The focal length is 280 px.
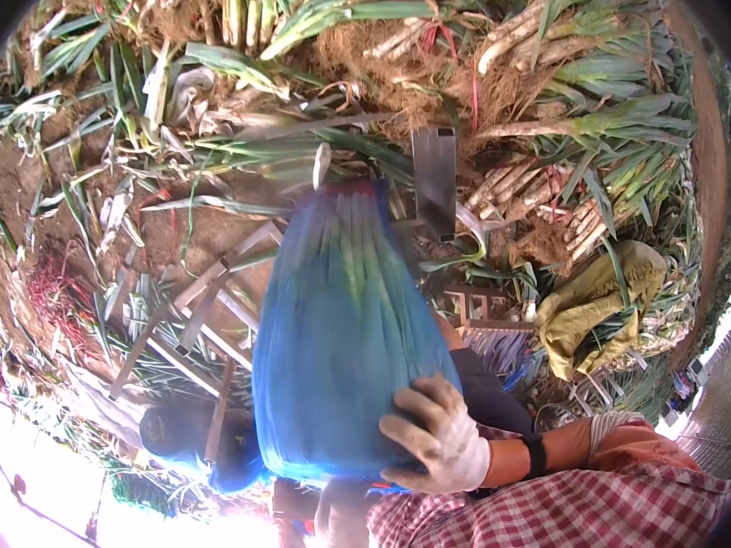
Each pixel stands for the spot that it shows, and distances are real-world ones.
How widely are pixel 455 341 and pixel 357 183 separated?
434 mm

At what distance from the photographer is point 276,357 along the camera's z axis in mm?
321

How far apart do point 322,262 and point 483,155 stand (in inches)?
22.74

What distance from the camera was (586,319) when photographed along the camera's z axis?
2.256 feet

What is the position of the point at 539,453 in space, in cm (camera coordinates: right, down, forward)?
(20.2, 20.3, 22.7)

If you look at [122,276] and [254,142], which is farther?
[122,276]

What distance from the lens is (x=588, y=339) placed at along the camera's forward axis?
76.9 centimetres

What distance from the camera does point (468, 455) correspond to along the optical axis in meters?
0.228

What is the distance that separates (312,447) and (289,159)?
1.996 feet

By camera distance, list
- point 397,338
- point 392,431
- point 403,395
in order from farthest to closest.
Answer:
1. point 397,338
2. point 403,395
3. point 392,431

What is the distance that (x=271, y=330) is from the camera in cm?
35.8

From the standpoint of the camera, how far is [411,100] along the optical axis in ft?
1.824

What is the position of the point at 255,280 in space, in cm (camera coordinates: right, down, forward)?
(-31.9, 1.7, 77.7)

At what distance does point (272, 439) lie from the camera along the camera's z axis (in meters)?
0.274

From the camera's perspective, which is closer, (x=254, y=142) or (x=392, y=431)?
(x=392, y=431)

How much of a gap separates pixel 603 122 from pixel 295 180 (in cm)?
74.9

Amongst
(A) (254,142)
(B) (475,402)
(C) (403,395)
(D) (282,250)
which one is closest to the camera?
(C) (403,395)

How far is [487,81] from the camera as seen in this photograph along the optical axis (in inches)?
15.34

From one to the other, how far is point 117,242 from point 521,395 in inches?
73.50

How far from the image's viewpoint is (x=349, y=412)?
0.254m

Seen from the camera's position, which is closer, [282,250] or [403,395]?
[403,395]

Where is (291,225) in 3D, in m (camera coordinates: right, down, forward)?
(-0.163, -0.108, 0.599)

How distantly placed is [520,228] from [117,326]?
1496 mm
